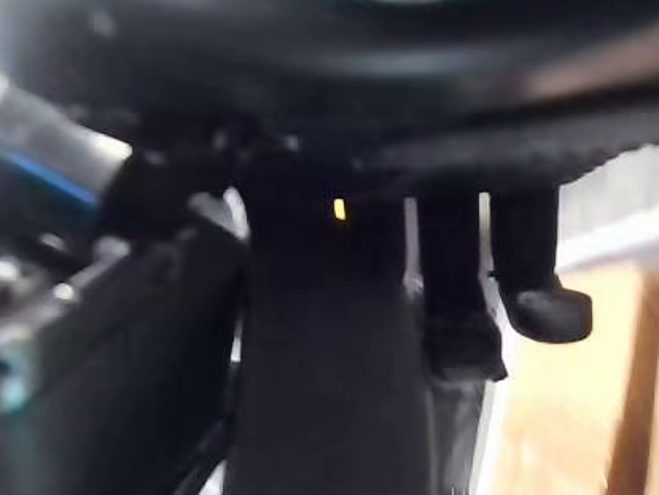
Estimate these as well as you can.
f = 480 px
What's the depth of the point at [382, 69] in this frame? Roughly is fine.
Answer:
About 5 centimeters.
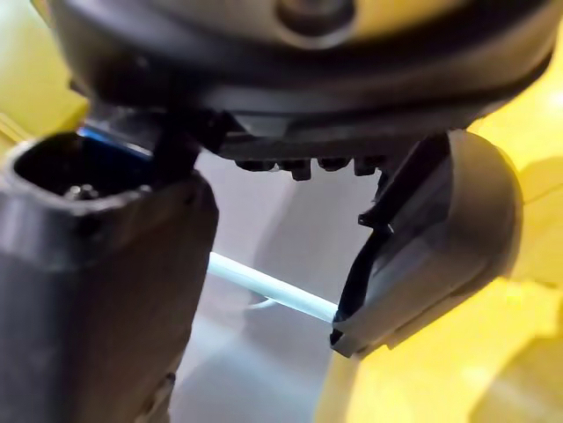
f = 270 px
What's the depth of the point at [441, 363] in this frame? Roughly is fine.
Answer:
About 13 centimeters.
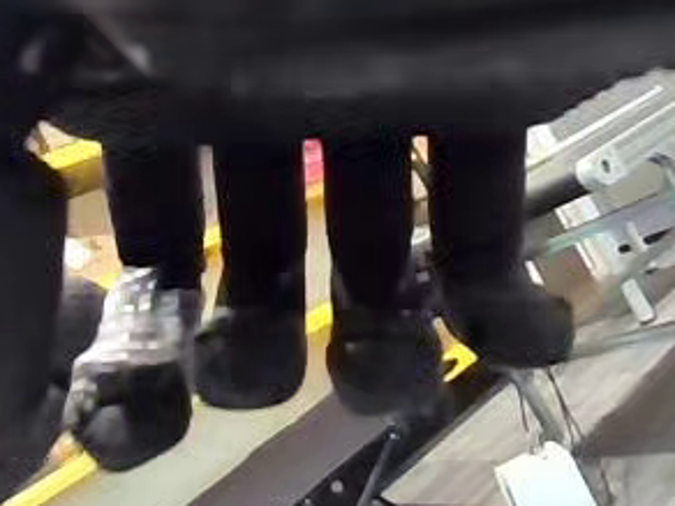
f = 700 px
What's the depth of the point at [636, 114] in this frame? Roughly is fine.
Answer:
About 128 centimeters.
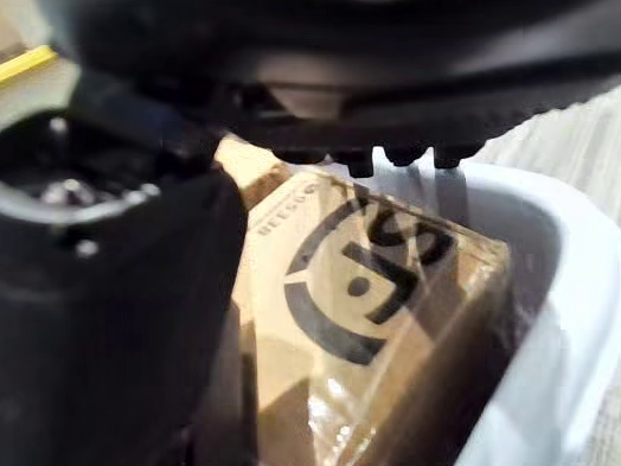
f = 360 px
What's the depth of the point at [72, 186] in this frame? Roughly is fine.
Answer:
About 5 centimeters.
